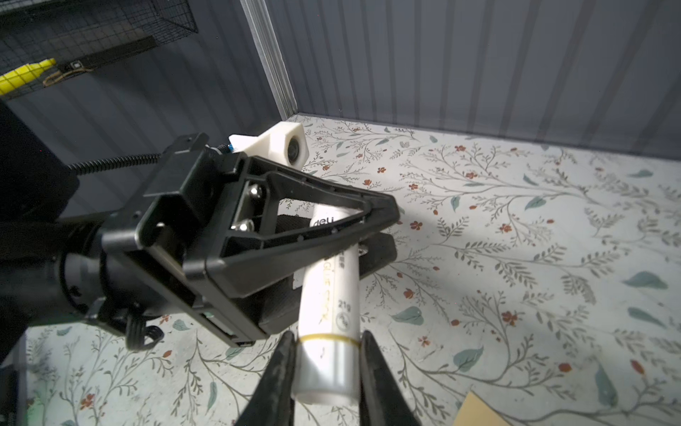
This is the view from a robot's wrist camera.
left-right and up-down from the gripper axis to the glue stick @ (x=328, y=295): Right: 1 millimetre; up: 20 millimetres
